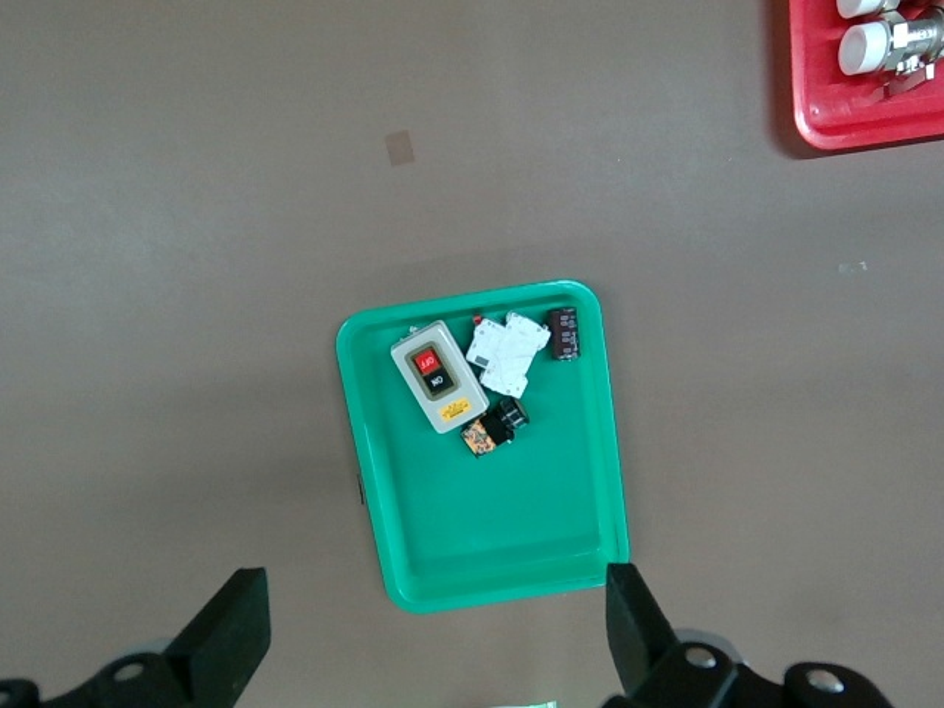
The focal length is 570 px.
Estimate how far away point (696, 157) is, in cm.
55.8
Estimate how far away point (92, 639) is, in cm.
64.6
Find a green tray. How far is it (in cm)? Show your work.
Pixel: (519, 522)
Edge pixels: (463, 296), (511, 599)
Apparent size = sqrt((511 - 463)^2 + (599 - 296)^2) = 307 px
Physical size ≈ 32.7 cm
Depth = focal length * physical size / apparent size = 570 * 32.7 / 307 = 60.7 cm
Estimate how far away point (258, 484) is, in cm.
61.4
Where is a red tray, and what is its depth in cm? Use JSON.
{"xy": [837, 111], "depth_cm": 55.1}
